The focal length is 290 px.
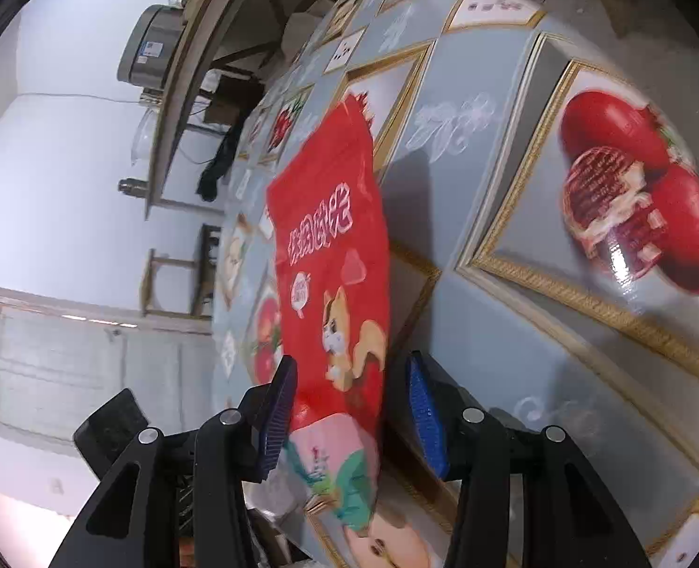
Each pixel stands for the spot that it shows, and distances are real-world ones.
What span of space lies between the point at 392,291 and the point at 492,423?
8.4 cm

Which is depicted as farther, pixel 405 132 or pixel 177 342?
pixel 177 342

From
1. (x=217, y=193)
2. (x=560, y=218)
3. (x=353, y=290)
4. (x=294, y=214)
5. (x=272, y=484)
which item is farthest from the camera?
(x=217, y=193)

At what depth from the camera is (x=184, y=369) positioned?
1.58 metres

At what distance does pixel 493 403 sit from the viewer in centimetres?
8.8

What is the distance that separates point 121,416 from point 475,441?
0.24 metres

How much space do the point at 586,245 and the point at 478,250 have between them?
1.73 inches

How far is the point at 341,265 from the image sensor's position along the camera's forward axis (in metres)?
0.14

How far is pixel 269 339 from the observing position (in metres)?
0.26

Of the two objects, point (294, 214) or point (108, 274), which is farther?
point (108, 274)

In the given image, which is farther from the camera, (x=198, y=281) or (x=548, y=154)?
(x=198, y=281)

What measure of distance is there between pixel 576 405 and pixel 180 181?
171.0 cm

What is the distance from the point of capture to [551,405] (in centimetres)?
6.9

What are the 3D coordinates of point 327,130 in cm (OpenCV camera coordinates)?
(-1.2, -8.3, 14.1)

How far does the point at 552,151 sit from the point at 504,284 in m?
0.05

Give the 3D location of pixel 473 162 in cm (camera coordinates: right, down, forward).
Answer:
(5.3, -5.2, 10.8)

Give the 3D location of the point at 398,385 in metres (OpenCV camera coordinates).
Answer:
(0.023, 0.048, 0.128)

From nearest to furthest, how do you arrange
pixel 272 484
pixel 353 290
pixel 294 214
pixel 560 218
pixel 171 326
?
pixel 560 218
pixel 353 290
pixel 294 214
pixel 272 484
pixel 171 326

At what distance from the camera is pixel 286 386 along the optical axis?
0.333 ft

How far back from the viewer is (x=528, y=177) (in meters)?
0.09

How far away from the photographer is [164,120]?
0.63 metres

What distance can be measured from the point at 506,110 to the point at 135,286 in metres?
1.76

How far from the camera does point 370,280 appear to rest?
0.12 meters
